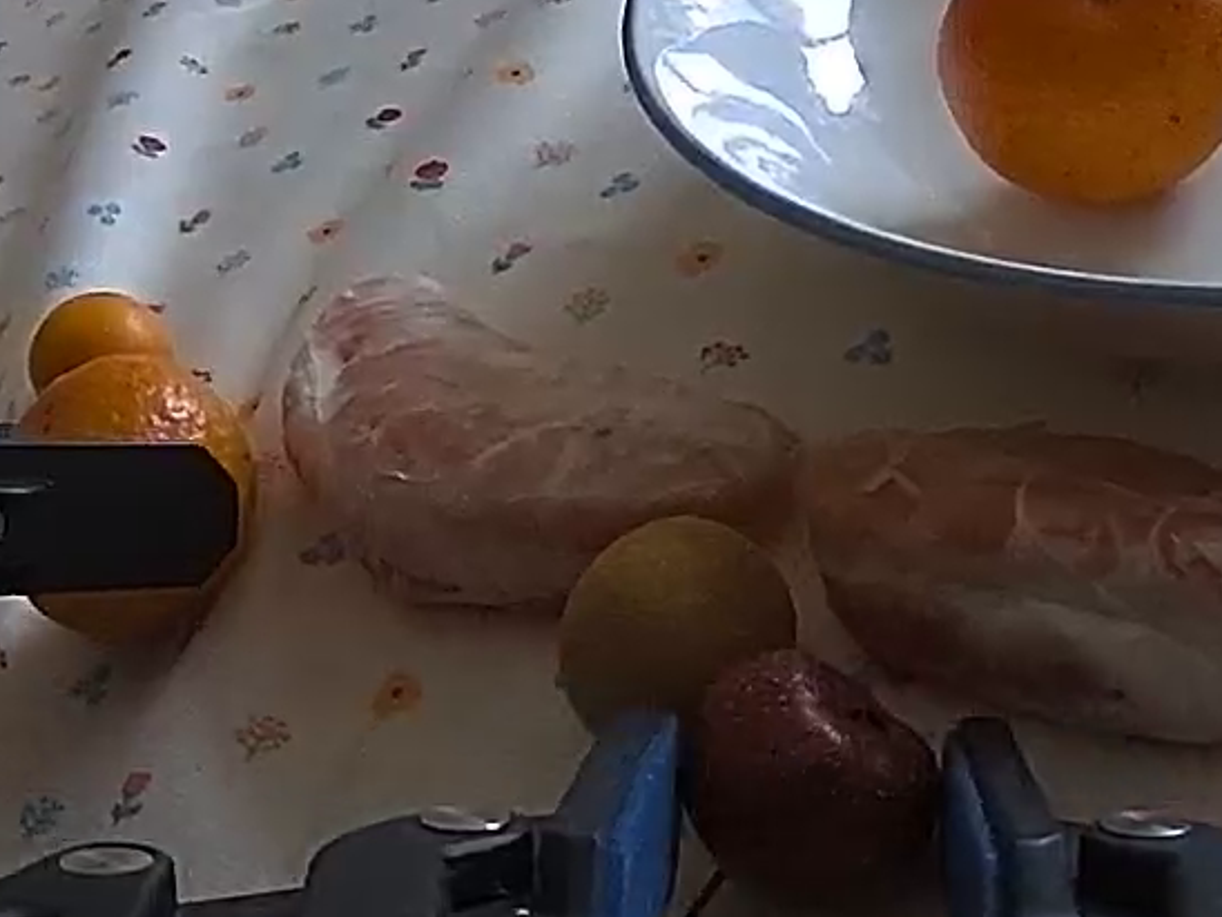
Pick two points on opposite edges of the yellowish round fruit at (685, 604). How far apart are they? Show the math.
Physical size ≈ 2.7 cm
Opposite edges: (559, 682), (768, 554)
Size in pixels = sqrt((768 - 559)^2 + (682 - 554)^2) = 245 px
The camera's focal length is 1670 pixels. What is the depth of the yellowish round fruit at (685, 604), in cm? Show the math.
Depth = focal length * physical size / size in pixels = 1670 * 2.7 / 245 = 18.4 cm
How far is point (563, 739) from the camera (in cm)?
19.2
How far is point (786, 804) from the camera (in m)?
0.13
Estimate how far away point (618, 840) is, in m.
0.10
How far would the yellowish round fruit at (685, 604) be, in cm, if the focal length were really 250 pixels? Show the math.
Depth = focal length * physical size / size in pixels = 250 * 2.7 / 245 = 2.8 cm
